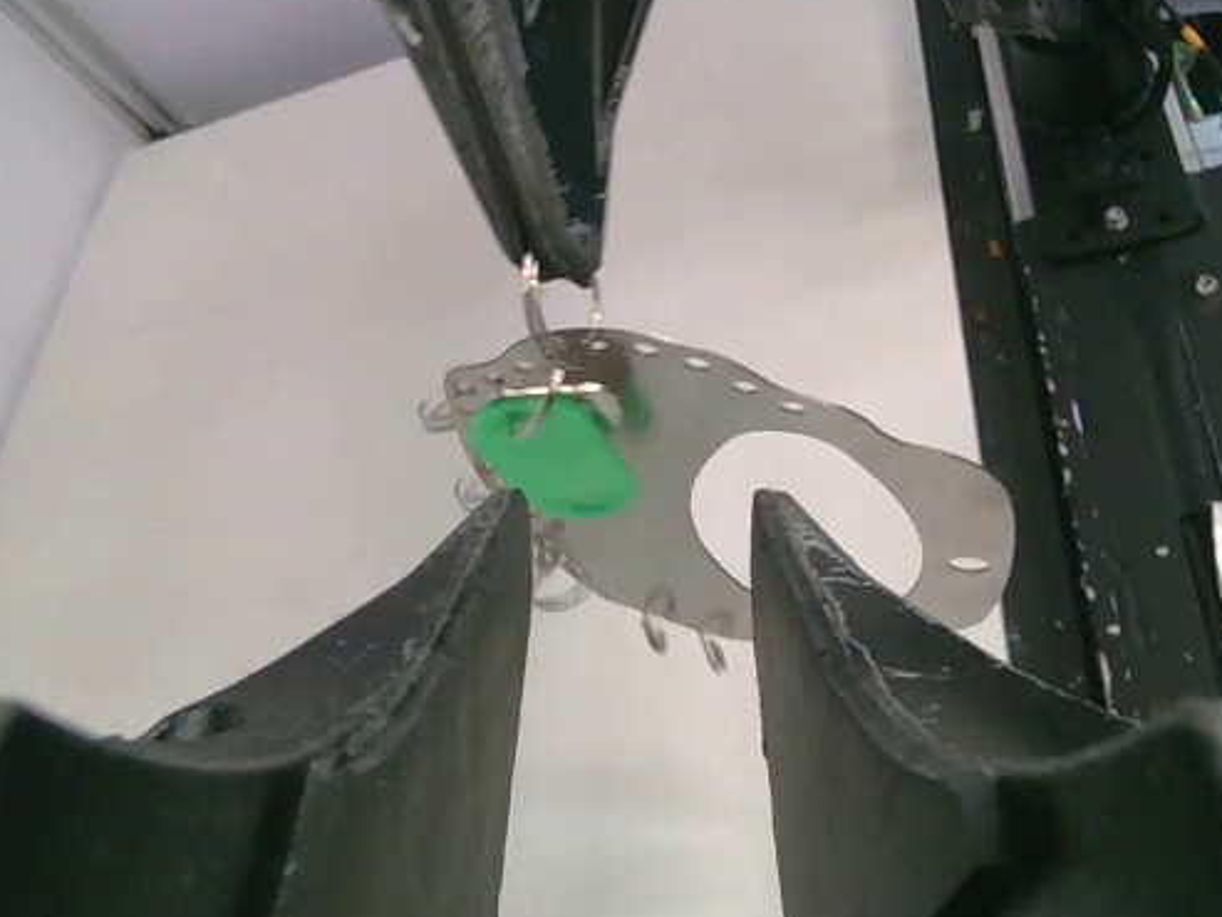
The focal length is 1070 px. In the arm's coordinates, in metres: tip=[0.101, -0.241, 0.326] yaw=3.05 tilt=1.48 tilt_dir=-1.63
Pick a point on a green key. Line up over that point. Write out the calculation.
Green key: at (531, 459)
Going straight down, the gripper lands at: (978, 869)
Gap right in the image ≈ -0.031 m
Gap up in the image ≈ 0.027 m
Image right, in the arm's axes = (cos(yaw), sin(yaw)) = (cos(3.05), sin(3.05)) = (-0.996, 0.091)
Image up, in the arm's axes = (-sin(yaw), cos(yaw)) = (-0.091, -0.996)
Move = gap right * image right + gap up * image up = -0.031 * (-0.996, 0.091) + 0.027 * (-0.091, -0.996) = (0.028, -0.030) m
Target = tip + move = (0.101, -0.241) + (0.028, -0.030) = (0.129, -0.271) m
Distance to move = sqrt(0.028^2 + (-0.030)^2) = 0.041 m
Lined up before moving (within 0.02 m)? 0.041 >= 0.02, so no
